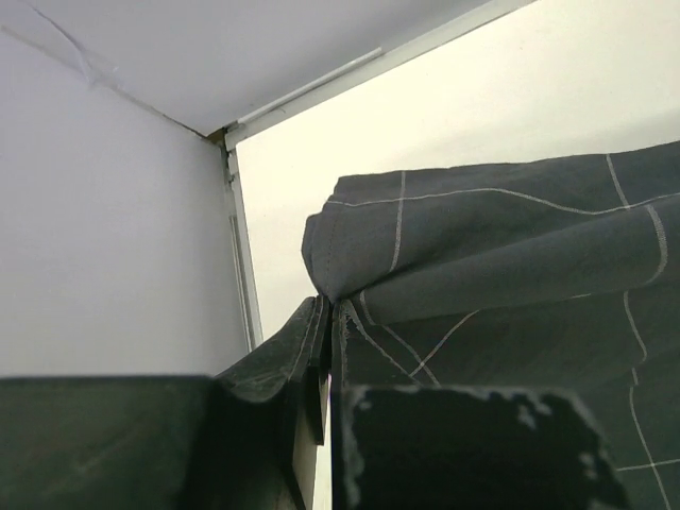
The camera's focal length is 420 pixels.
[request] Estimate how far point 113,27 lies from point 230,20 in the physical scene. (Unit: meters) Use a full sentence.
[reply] The 3D distance between point 230,20 and point 113,27 comes to 0.085 metres.
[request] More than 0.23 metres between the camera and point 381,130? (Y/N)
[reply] Y
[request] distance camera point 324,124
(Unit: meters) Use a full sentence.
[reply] In this image, the depth of point 324,124 is roughly 0.389 metres.
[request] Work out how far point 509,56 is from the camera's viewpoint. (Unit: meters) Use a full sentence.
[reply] The camera sees point 509,56 at a depth of 0.323 metres.
